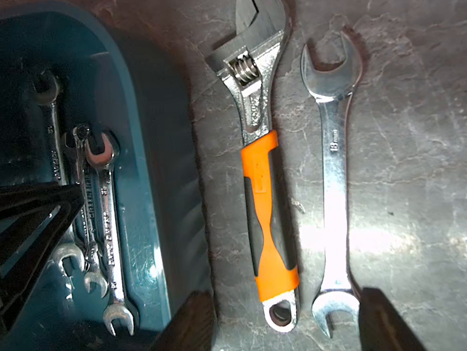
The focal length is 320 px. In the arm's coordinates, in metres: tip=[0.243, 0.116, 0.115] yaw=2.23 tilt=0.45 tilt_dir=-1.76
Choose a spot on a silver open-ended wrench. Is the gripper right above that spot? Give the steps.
Silver open-ended wrench: pixel (335, 182)
Going straight down, the gripper lands at: (335, 196)
Gap right in the image ≈ -0.001 m
Gap up in the image ≈ 0.008 m
Image right, in the arm's axes = (cos(yaw), sin(yaw)) = (cos(2.23), sin(2.23)) = (-0.612, 0.790)
Image up, in the arm's axes = (-sin(yaw), cos(yaw)) = (-0.790, -0.612)
Move = gap right * image right + gap up * image up = -0.001 * (-0.612, 0.790) + 0.008 * (-0.790, -0.612) = (-0.006, -0.006) m
Target = tip + move = (0.243, 0.116) + (-0.006, -0.006) = (0.237, 0.110) m
Length of the move = sqrt((-0.006)^2 + (-0.006)^2) = 0.008 m
Lined up (within 0.02 m)? 0.008 < 0.02, so yes
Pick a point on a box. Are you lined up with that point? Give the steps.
Box: pixel (146, 122)
Going straight down, the gripper lands at: (335, 196)
Gap right in the image ≈ -0.085 m
Gap up in the image ≈ 0.044 m
Image right, in the arm's axes = (cos(yaw), sin(yaw)) = (cos(2.23), sin(2.23)) = (-0.612, 0.790)
Image up, in the arm's axes = (-sin(yaw), cos(yaw)) = (-0.790, -0.612)
Move = gap right * image right + gap up * image up = -0.085 * (-0.612, 0.790) + 0.044 * (-0.790, -0.612) = (0.017, -0.094) m
Target = tip + move = (0.243, 0.116) + (0.017, -0.094) = (0.260, 0.022) m
Length of the move = sqrt(0.017^2 + (-0.094)^2) = 0.096 m
Lined up (within 0.02 m)? 0.096 >= 0.02, so no
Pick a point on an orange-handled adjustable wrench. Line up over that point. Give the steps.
Orange-handled adjustable wrench: pixel (264, 193)
Going straight down, the gripper lands at: (335, 196)
Gap right in the image ≈ -0.042 m
Gap up in the image ≈ 0.002 m
Image right, in the arm's axes = (cos(yaw), sin(yaw)) = (cos(2.23), sin(2.23)) = (-0.612, 0.790)
Image up, in the arm's axes = (-sin(yaw), cos(yaw)) = (-0.790, -0.612)
Move = gap right * image right + gap up * image up = -0.042 * (-0.612, 0.790) + 0.002 * (-0.790, -0.612) = (0.024, -0.034) m
Target = tip + move = (0.243, 0.116) + (0.024, -0.034) = (0.267, 0.082) m
Length of the move = sqrt(0.024^2 + (-0.034)^2) = 0.042 m
Lined up before the move (within 0.02 m)? 0.042 >= 0.02, so no
